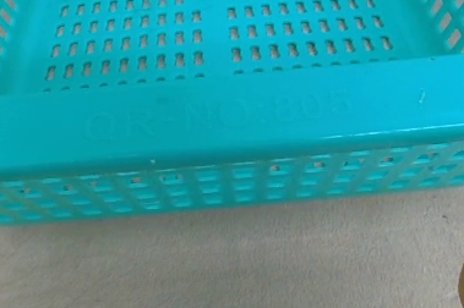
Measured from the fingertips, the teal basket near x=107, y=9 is 19.3 centimeters away.
